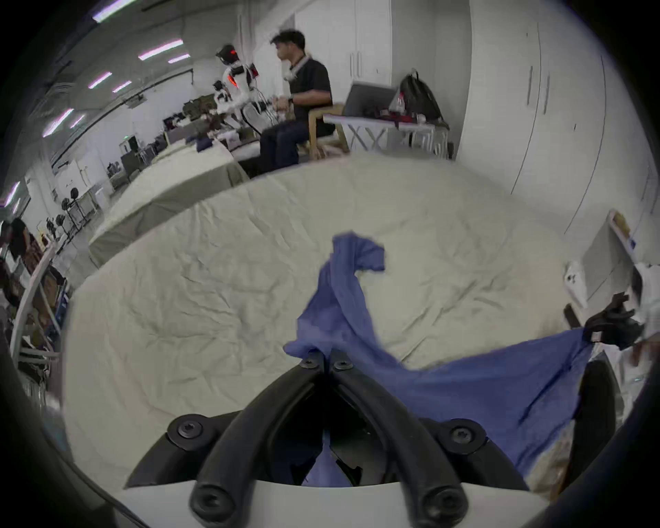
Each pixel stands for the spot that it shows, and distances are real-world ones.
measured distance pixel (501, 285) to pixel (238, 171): 1.267 m
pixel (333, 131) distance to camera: 1.253 m
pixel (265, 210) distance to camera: 0.522 m
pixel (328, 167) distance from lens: 0.723 m
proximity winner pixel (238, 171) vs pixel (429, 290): pixel (429, 290)
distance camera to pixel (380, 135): 1.120 m
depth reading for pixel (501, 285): 0.335 m
